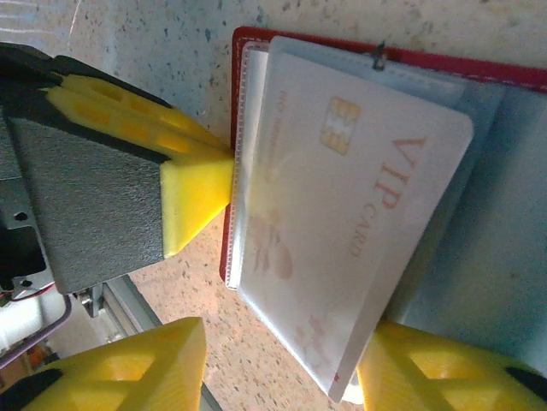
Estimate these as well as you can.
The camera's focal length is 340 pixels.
What's the camera's distance to the whitish credit card at pixel <358, 213>?
about 7.8 centimeters
What's the distance to the point at <290, 161> from the camera position?
about 9.4 centimeters
Based on this photo, what's the distance between the whitish credit card at pixel <358, 213> and the point at <357, 355>?
about 3.9 centimeters
What's the depth of the point at <56, 210> in this frame?
about 8.8 centimeters
Tell me the distance from the camera to the point at <150, 281>.
about 22.8 centimeters
How much distance separates the camera from the point at <102, 143>?
about 8.2 centimeters
Estimate the camera's range to the point at <357, 355>.
about 8.8 centimeters
